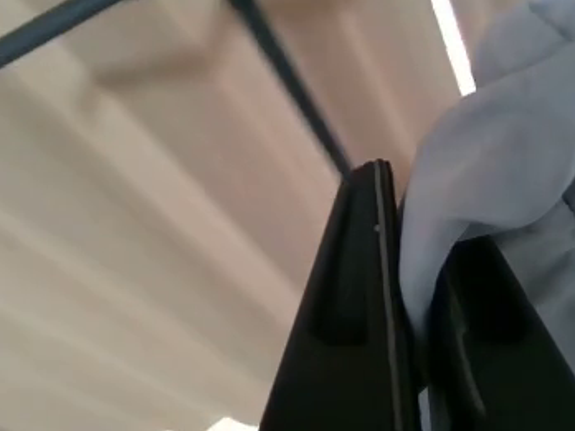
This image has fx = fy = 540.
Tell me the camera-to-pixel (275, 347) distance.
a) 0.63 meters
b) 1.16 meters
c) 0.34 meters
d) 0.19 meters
b)
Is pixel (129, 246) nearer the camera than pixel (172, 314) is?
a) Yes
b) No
a)
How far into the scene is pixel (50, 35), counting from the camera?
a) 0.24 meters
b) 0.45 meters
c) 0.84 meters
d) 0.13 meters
b)
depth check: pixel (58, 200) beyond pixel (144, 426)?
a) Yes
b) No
b)
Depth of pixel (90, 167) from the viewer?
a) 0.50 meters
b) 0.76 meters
b)
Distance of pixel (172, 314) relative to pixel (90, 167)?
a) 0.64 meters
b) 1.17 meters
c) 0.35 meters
c)
